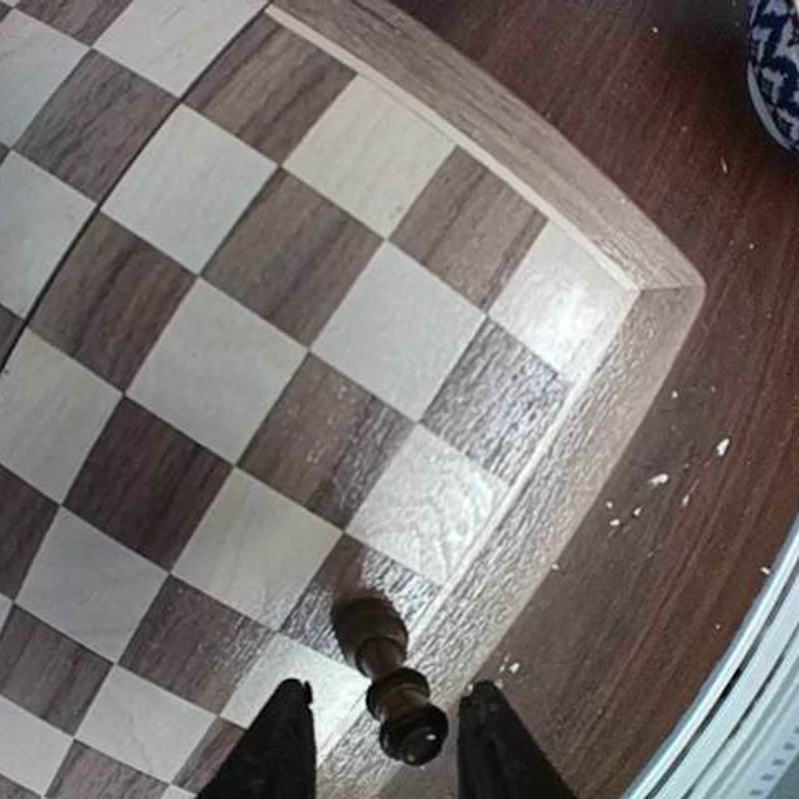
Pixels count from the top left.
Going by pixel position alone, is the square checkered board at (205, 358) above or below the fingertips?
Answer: Above.
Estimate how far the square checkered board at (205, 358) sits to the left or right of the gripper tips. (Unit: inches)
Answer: 1.6 inches left.
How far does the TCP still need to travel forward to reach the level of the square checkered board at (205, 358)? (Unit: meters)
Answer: ~0.049 meters.
